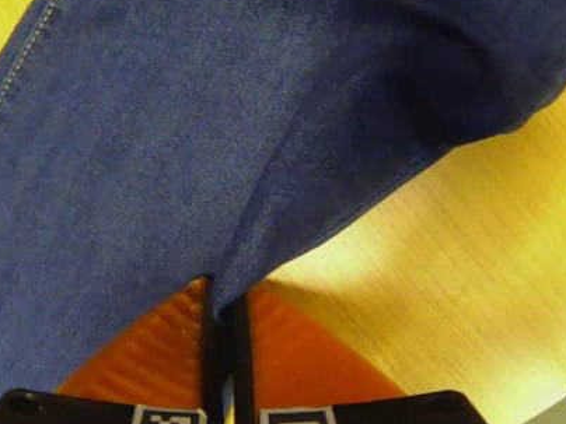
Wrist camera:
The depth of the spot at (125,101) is 0.130 metres.
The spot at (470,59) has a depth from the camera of 0.115 metres.
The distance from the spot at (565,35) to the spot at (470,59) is 0.035 metres.
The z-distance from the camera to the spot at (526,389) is 0.127 metres.
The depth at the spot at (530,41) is 0.110 metres.
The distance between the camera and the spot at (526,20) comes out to 0.109 metres.
